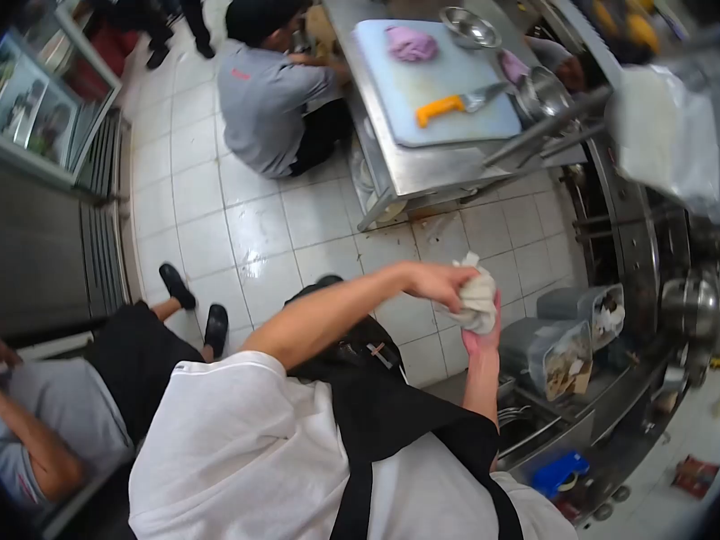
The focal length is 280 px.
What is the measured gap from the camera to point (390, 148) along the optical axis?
0.535m

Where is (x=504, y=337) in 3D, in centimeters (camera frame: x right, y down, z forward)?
(81.8, 39.2, 139.3)

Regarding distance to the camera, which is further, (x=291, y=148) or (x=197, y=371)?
(x=291, y=148)

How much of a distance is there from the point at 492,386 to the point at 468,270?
0.217 metres

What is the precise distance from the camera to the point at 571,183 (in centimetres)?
141.3

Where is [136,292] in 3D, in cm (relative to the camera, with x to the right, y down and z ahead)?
(-125.2, 13.5, 118.0)

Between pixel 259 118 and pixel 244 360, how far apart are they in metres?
1.454

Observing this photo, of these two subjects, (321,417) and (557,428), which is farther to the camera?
(557,428)

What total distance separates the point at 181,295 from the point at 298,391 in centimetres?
113.5

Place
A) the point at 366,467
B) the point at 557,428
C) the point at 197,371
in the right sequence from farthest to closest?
the point at 557,428
the point at 197,371
the point at 366,467

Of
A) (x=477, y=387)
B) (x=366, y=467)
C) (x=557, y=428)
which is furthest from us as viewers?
(x=557, y=428)

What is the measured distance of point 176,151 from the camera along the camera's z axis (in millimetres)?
1242

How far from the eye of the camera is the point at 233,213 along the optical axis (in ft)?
4.262

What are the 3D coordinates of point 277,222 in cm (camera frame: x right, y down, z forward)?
(-40.8, -23.3, 132.4)

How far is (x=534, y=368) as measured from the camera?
3.325 feet

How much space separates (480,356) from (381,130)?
1.599 ft

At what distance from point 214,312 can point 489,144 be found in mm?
1340

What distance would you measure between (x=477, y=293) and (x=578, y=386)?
1144mm

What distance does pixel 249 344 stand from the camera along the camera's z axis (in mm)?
324

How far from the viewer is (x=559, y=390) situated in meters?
0.986

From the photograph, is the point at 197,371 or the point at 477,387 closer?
the point at 197,371

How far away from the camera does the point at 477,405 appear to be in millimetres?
406

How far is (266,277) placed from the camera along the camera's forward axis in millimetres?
1301
